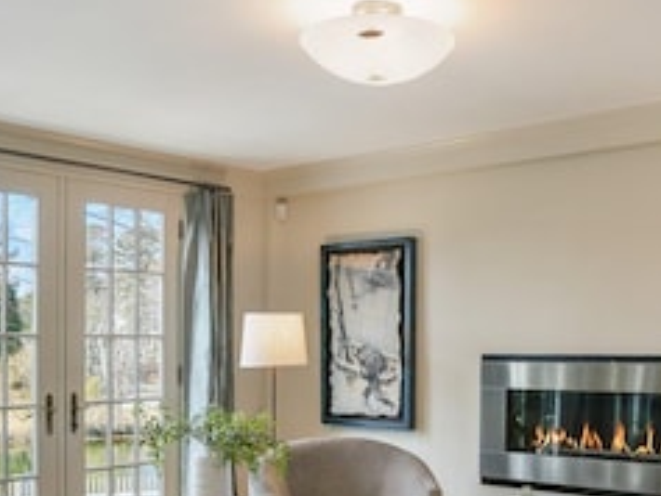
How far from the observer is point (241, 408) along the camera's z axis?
5.69m

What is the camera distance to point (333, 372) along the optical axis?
5492mm

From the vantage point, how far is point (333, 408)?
5454 mm

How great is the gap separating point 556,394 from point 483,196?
1.18m

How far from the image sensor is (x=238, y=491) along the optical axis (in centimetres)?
554

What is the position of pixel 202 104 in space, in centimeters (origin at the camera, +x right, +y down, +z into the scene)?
(-58, -65, 433)

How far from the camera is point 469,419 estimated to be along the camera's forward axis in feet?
15.8

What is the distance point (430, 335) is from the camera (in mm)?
5036

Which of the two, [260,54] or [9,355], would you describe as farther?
[9,355]

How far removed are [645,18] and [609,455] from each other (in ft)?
7.01

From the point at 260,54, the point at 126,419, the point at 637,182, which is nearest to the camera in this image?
the point at 260,54

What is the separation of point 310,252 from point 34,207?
1662mm

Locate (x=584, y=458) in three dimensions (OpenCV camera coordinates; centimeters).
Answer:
(128, 106, 421)

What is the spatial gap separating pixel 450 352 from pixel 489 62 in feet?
6.29

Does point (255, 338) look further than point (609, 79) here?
Yes

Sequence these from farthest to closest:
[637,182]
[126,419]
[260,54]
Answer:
[126,419]
[637,182]
[260,54]

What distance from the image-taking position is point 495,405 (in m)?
4.63

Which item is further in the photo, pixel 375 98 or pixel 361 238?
pixel 361 238

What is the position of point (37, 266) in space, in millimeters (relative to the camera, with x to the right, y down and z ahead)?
(-1526, 121, 4898)

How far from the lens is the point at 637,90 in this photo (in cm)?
391

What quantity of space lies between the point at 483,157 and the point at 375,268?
0.98 meters

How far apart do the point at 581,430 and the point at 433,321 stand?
1.13m

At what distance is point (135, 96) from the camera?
4.23 metres
